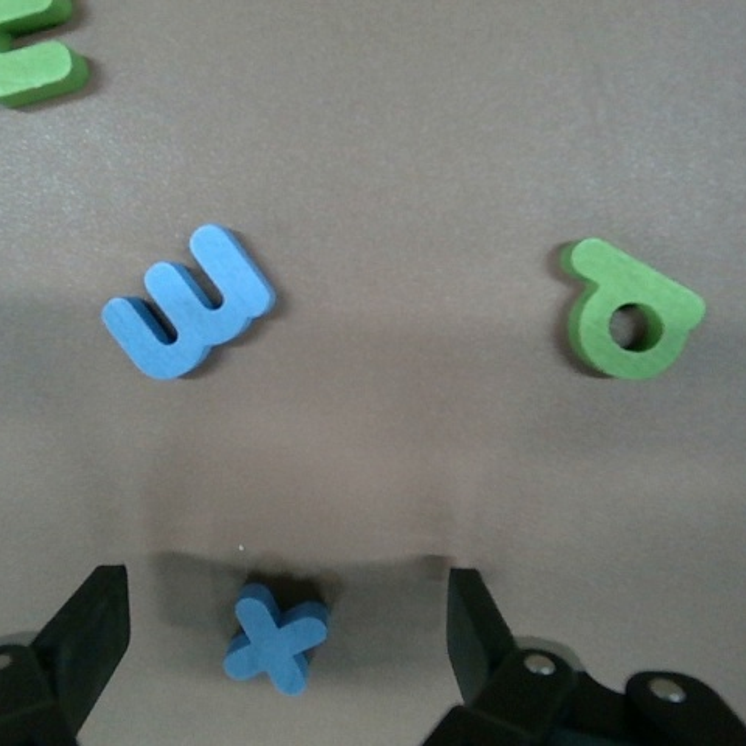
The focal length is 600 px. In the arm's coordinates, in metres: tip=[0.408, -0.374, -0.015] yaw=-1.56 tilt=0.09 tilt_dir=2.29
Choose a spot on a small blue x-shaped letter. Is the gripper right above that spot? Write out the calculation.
Small blue x-shaped letter: at (274, 645)
Going straight down, the gripper lands at: (287, 607)
Gap right in the picture ≈ -0.002 m
Gap up in the picture ≈ -0.002 m
Picture right, in the arm's axes = (cos(yaw), sin(yaw)) = (cos(-1.56), sin(-1.56)) = (0.011, -1.000)
Picture up, in the arm's axes = (-sin(yaw), cos(yaw)) = (1.000, 0.011)
Move = gap right × picture right + gap up × picture up = -0.002 × (0.011, -1.000) + (-0.002) × (1.000, 0.011) = (-0.002, 0.002) m
Target = tip + move = (0.408, -0.374) + (-0.002, 0.002) = (0.406, -0.372) m
Distance to move = √((-0.002)² + 0.002²) = 0.003 m
Lined up (within 0.02 m)? 0.003 < 0.02, so yes
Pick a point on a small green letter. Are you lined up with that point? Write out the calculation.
Small green letter: at (619, 280)
Going straight down, the gripper lands at: (287, 607)
Gap right in the picture ≈ 0.076 m
Gap up in the picture ≈ 0.086 m
Picture right, in the arm's axes = (cos(yaw), sin(yaw)) = (cos(-1.56), sin(-1.56)) = (0.011, -1.000)
Picture up, in the arm's axes = (-sin(yaw), cos(yaw)) = (1.000, 0.011)
Move = gap right × picture right + gap up × picture up = 0.076 × (0.011, -1.000) + 0.086 × (1.000, 0.011) = (0.087, -0.075) m
Target = tip + move = (0.408, -0.374) + (0.087, -0.075) = (0.495, -0.449) m
Distance to move = √(0.087² + (-0.075)²) = 0.115 m
Lined up (within 0.02 m)? 0.115 ≥ 0.02, so no
